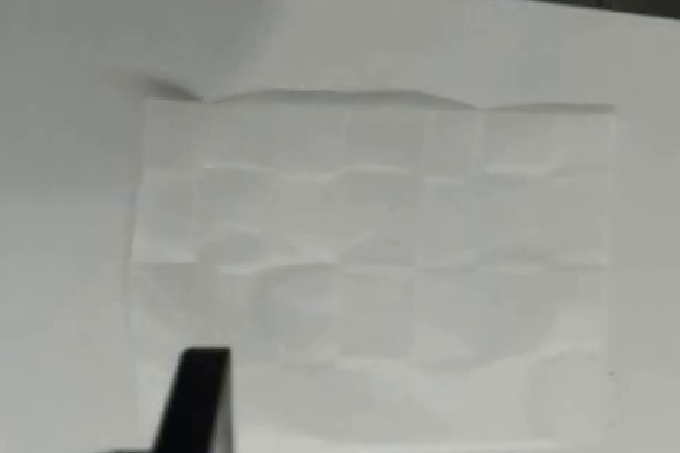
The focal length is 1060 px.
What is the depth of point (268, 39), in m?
0.369
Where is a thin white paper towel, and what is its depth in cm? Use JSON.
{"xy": [375, 230], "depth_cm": 38.1}
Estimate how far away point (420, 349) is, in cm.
38.8
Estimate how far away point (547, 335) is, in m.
0.396
